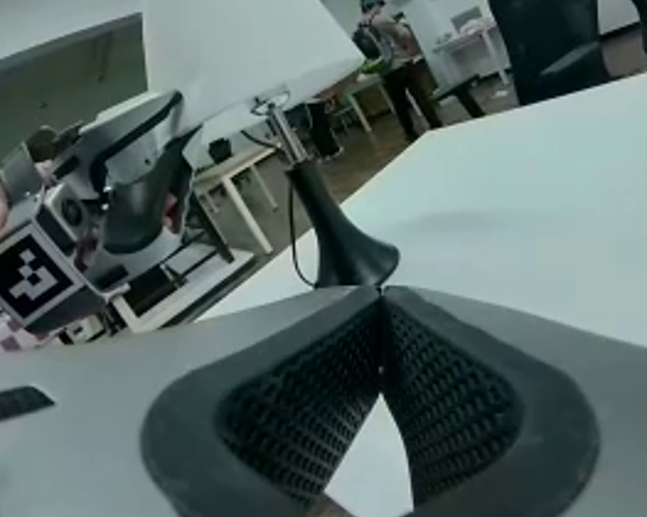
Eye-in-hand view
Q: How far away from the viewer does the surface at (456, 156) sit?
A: 551 millimetres, roughly.
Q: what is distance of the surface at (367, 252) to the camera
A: Around 385 millimetres.
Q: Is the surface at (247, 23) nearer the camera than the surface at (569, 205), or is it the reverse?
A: Should be the surface at (247, 23).
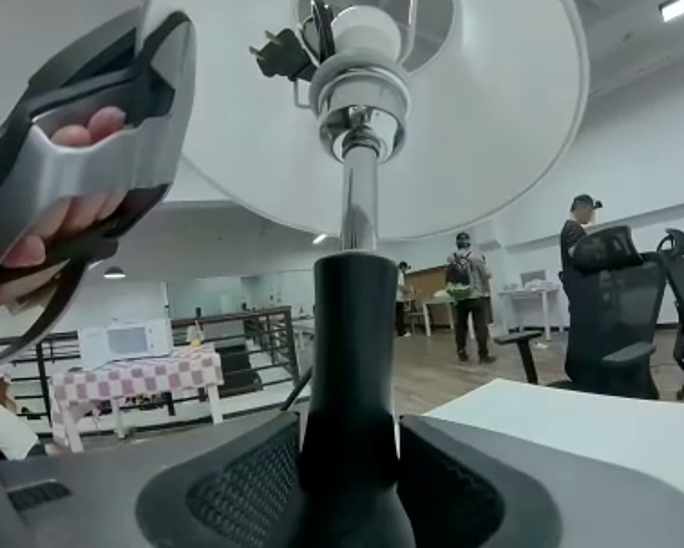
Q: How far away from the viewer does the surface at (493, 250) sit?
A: 4100 millimetres, roughly.
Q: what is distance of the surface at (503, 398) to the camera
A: Around 487 millimetres.
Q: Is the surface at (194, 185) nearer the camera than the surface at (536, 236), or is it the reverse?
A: Should be the surface at (194, 185).
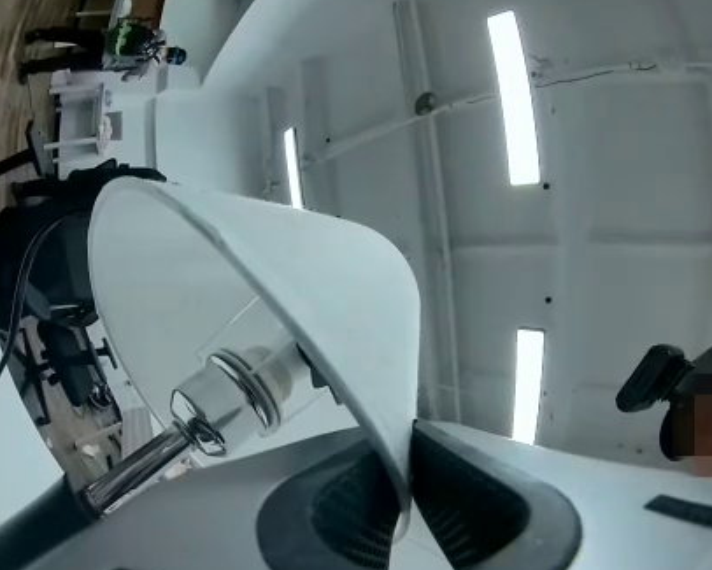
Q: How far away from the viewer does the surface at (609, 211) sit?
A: 1475 millimetres, roughly.
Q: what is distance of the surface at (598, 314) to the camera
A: Around 1682 millimetres.
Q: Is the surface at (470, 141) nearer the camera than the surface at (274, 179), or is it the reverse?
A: Should be the surface at (470, 141).
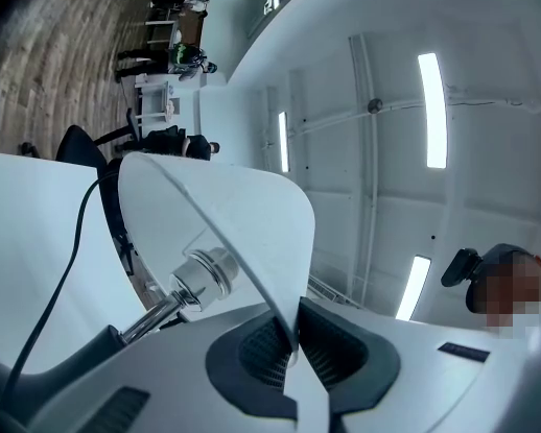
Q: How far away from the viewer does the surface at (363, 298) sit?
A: 2654 millimetres, roughly.
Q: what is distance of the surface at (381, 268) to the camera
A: Around 2295 millimetres.
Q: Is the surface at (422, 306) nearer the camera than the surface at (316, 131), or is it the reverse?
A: Should be the surface at (422, 306).
